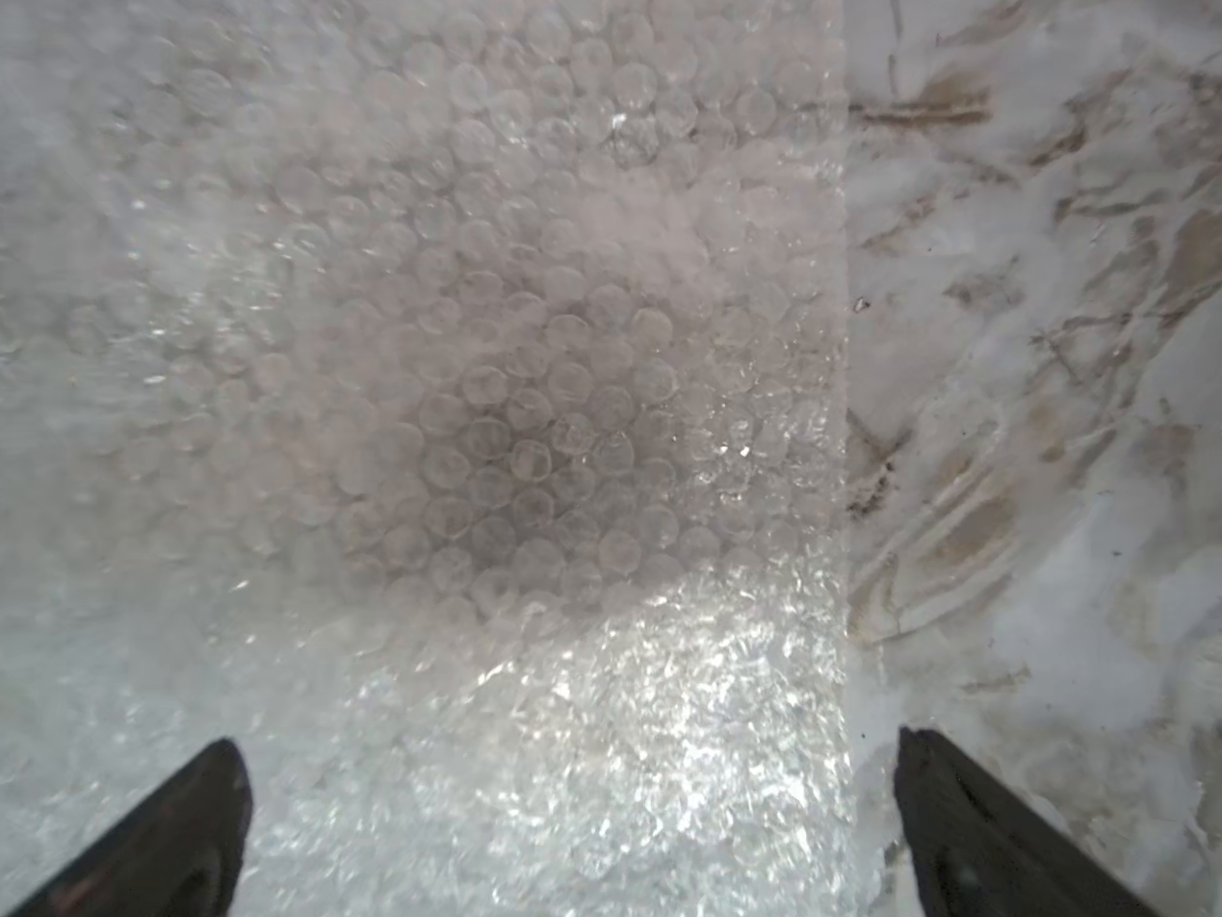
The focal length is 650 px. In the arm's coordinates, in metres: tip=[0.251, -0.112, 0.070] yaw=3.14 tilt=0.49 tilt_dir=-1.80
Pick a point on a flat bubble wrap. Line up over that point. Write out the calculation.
Flat bubble wrap: at (465, 302)
Going straight down, the gripper lands at: (554, 616)
Error right in the image: about -0.020 m
Error up in the image: about 0.069 m
Image right, in the arm's axes = (cos(yaw), sin(yaw)) = (cos(3.14), sin(3.14)) = (-1.000, 0.002)
Image up, in the arm's axes = (-sin(yaw), cos(yaw)) = (-0.002, -1.000)
Move = error right * image right + error up * image up = -0.020 * (-1.000, 0.002) + 0.069 * (-0.002, -1.000) = (0.020, -0.069) m
Target = tip + move = (0.251, -0.112) + (0.020, -0.069) = (0.271, -0.181) m
Length of the move = sqrt(0.020^2 + (-0.069)^2) = 0.072 m
Lined up before the move (within 0.02 m)? 0.072 >= 0.02, so no
